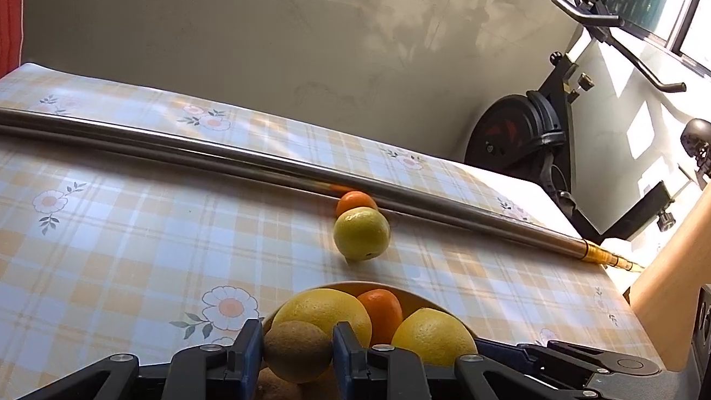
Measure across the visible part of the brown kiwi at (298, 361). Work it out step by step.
Physical size ≈ 2.2 cm
Endpoints: (298, 320), (298, 384)
Apparent size = 384 - 320 = 64 px
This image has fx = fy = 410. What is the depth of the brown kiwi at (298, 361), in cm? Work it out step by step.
Distance from the camera = focal length * physical size / apparent size = 410 * 2.2 / 64 = 14.1 cm
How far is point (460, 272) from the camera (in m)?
0.385
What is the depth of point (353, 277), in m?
0.336
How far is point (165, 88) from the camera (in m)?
1.427
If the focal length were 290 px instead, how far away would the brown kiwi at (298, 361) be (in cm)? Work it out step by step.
Distance from the camera = focal length * physical size / apparent size = 290 * 2.2 / 64 = 10.0 cm
